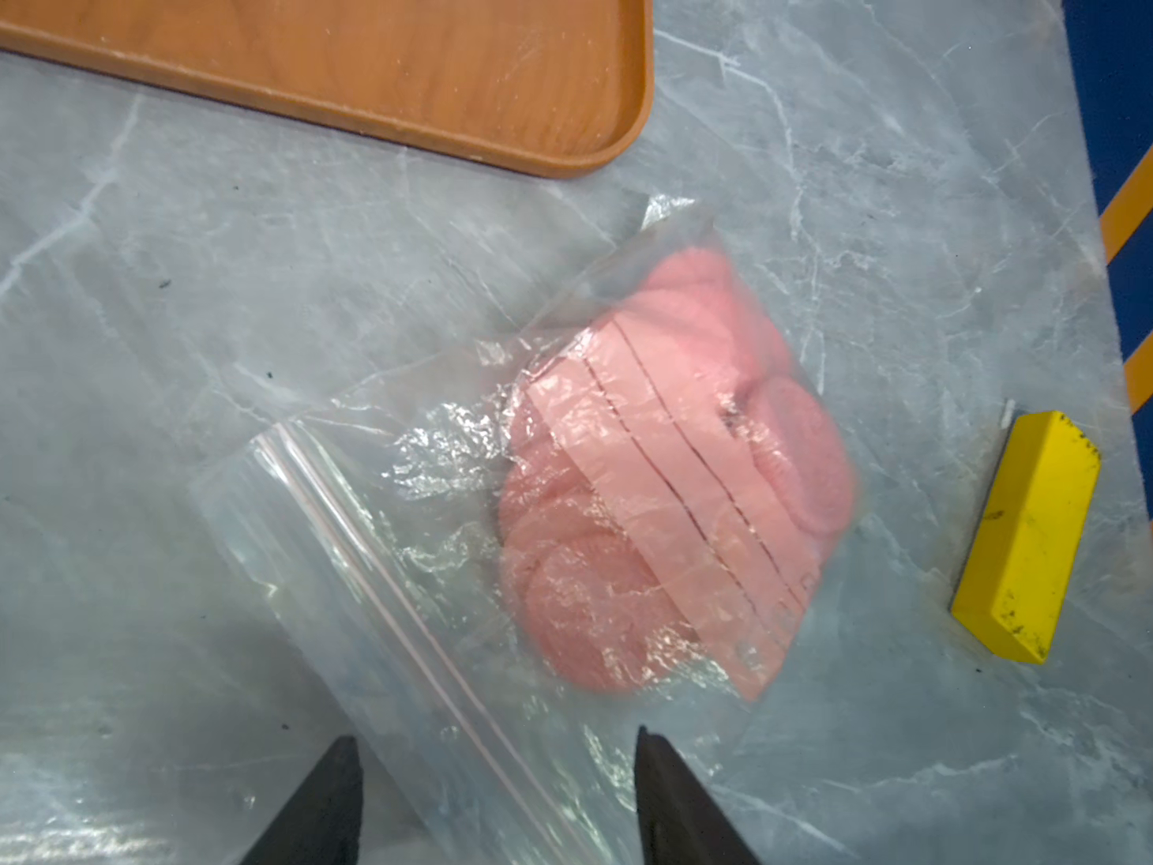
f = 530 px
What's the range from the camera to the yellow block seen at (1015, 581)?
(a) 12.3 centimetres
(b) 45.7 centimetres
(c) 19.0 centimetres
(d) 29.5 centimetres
c
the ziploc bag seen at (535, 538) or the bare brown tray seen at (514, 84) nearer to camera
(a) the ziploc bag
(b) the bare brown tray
a
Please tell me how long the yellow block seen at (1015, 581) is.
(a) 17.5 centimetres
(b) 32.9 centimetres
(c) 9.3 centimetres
c
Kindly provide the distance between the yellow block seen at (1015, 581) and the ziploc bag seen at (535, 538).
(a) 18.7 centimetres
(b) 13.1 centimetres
a
